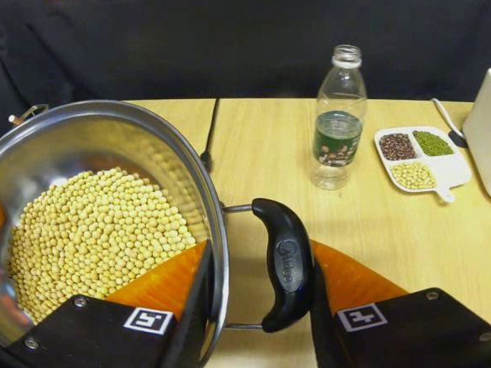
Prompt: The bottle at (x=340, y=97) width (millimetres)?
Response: 55 millimetres

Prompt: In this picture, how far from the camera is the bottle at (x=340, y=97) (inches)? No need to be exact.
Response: 11 inches

